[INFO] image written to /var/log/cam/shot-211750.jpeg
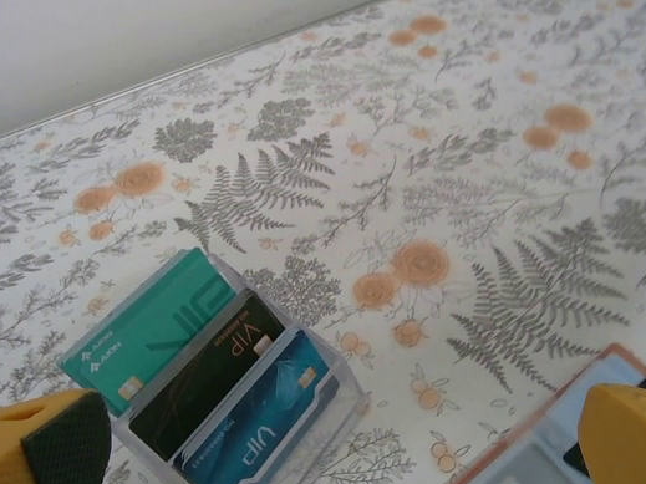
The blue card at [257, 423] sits 26 cm from the camera.
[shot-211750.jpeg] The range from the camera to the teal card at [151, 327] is 27 cm.
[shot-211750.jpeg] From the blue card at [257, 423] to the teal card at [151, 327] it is 8 cm.
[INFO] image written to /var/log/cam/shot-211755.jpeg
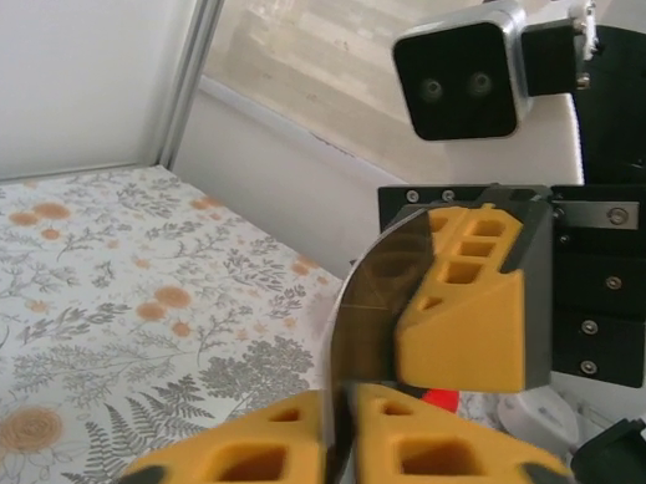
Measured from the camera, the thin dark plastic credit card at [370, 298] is 11 cm away.
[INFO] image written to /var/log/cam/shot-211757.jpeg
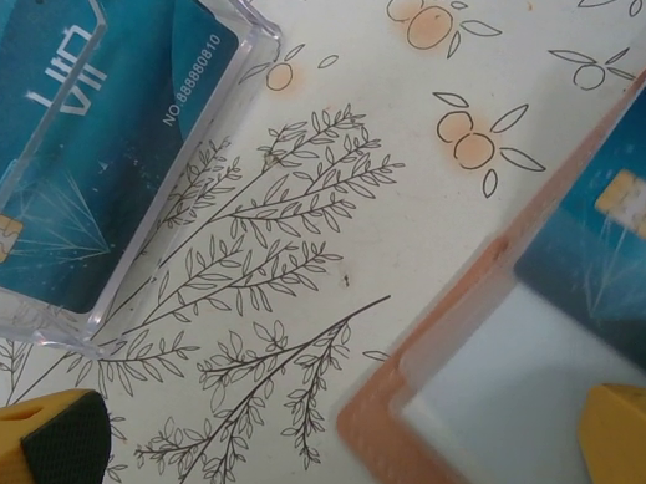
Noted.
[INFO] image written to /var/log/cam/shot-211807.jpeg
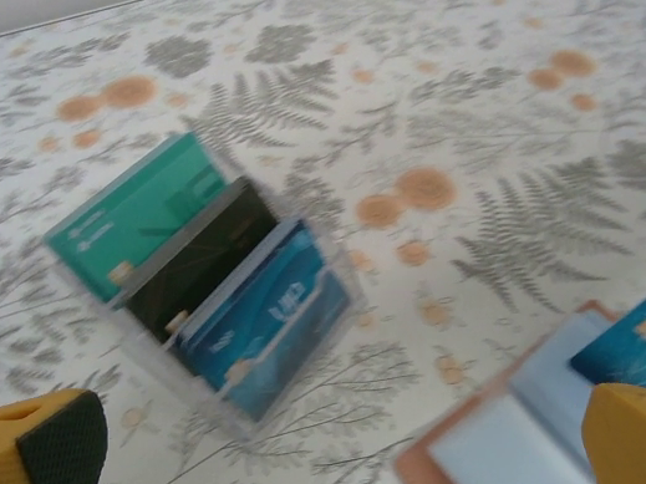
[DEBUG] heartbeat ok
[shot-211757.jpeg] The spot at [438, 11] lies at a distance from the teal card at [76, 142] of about 10 cm.
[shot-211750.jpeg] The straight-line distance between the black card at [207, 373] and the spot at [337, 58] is 38 cm.
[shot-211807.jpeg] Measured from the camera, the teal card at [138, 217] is 24 cm away.
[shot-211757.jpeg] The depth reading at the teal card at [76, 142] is 12 cm.
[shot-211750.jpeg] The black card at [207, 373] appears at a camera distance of 26 cm.
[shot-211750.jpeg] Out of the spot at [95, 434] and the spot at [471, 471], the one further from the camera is the spot at [471, 471].
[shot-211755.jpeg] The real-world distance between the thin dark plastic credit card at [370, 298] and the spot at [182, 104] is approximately 83 cm.
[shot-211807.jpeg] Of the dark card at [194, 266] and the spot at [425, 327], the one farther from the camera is the spot at [425, 327].
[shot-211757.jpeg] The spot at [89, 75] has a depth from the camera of 12 cm.
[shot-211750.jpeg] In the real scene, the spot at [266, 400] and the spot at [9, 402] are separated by 18 cm, point to point.
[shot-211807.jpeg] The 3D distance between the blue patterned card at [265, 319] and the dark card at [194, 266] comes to 4 cm.
